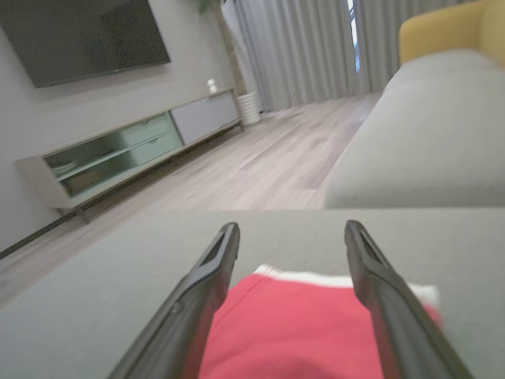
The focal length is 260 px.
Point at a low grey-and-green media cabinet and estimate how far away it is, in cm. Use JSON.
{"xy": [123, 151], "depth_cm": 191.2}
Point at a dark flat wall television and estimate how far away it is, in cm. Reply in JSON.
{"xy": [81, 34], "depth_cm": 179.5}
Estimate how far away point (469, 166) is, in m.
0.440
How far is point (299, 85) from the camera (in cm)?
355.6
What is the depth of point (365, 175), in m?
0.520
